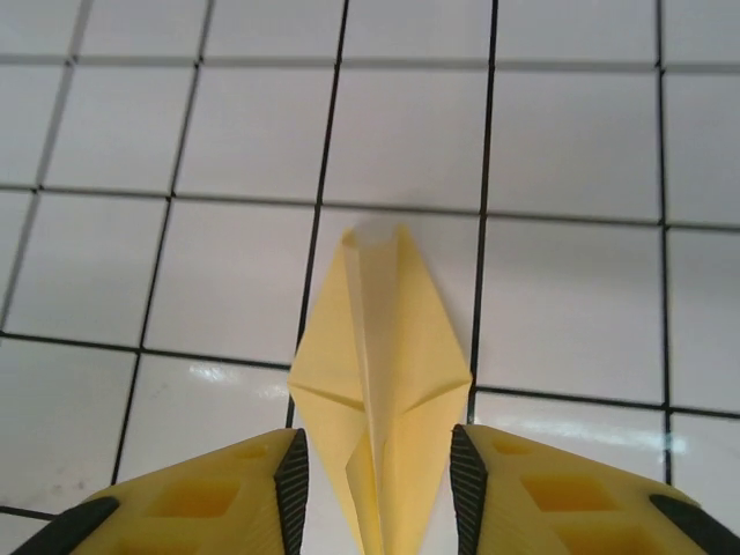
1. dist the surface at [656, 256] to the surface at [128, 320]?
About 313 mm
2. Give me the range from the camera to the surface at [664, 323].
About 244 mm
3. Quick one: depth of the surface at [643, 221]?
About 256 mm
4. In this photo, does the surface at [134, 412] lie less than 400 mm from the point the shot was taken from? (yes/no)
Yes
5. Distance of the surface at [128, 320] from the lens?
About 283 mm
